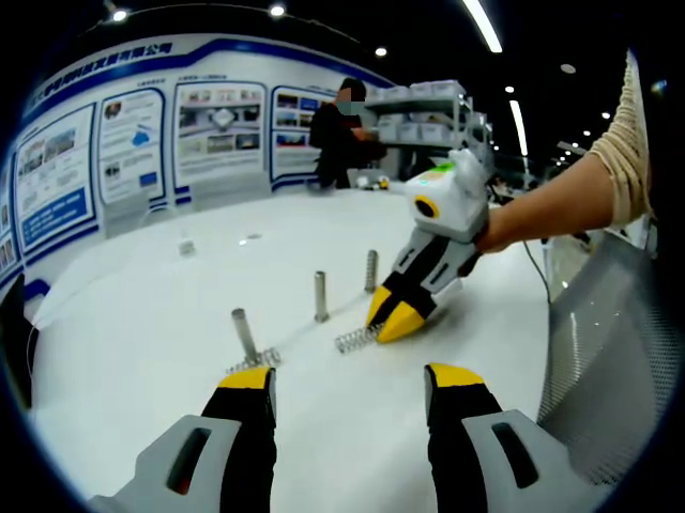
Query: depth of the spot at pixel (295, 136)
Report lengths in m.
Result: 2.19
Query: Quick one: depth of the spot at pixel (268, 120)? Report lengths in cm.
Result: 189
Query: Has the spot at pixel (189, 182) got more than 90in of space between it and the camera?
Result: no
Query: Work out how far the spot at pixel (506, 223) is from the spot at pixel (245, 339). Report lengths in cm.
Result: 28
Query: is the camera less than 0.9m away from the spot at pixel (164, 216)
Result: no
